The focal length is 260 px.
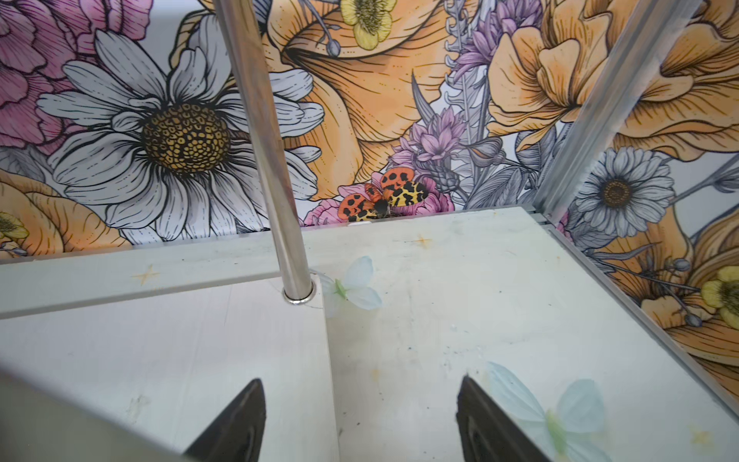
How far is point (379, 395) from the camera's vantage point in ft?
0.790

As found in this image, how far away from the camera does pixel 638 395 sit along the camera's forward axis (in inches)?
9.71

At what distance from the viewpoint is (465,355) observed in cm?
27.0

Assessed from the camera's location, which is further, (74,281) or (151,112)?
(74,281)

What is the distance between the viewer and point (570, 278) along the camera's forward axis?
1.129 ft

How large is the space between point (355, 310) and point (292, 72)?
0.871ft

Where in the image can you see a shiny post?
(275, 160)

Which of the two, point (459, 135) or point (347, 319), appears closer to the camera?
point (347, 319)

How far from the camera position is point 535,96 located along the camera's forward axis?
36.5 centimetres

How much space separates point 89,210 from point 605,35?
712 millimetres

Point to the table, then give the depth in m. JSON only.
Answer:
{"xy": [440, 299], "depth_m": 0.317}

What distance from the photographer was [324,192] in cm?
40.2

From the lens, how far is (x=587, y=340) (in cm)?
28.5

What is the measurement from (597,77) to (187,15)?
509 millimetres

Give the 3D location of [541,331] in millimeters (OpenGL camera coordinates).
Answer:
(202, -91, -291)

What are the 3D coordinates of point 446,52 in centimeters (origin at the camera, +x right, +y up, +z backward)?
(10.0, 21.5, -30.9)

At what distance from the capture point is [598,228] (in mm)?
414

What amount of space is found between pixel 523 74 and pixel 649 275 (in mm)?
309

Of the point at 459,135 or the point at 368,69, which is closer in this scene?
the point at 368,69
